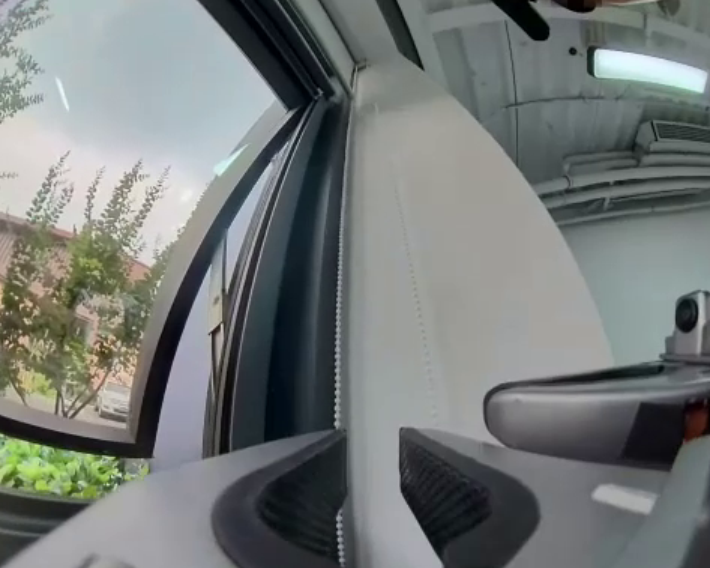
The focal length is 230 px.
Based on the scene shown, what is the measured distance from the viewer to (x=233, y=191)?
0.36m

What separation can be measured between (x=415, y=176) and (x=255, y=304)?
24.7cm

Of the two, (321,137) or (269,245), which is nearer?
(269,245)

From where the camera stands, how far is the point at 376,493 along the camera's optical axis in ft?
0.43

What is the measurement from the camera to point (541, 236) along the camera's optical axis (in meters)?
0.17

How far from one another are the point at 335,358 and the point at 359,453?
0.09 meters

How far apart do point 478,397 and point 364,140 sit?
464mm

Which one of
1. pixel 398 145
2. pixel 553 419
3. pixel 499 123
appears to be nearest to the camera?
pixel 553 419

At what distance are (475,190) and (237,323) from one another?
271mm

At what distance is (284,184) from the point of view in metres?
0.28

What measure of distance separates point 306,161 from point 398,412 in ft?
1.18

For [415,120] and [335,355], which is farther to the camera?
[415,120]

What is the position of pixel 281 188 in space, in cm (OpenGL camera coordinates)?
(-9.1, 11.8, -27.2)

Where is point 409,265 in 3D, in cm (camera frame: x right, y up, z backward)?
(5.3, 1.9, -22.2)

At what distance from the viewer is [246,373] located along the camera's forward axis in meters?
0.16

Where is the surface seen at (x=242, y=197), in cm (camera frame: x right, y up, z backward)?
(-19.3, 15.1, -37.1)

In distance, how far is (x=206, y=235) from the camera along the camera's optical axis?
32.4 centimetres

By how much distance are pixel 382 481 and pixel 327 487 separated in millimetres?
87

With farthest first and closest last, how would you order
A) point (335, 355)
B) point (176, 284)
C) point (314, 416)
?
point (176, 284), point (335, 355), point (314, 416)

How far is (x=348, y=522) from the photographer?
0.411 feet

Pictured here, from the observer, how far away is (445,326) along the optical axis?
6.84 inches

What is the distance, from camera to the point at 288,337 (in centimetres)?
19.7

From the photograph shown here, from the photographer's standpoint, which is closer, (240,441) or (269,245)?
(240,441)
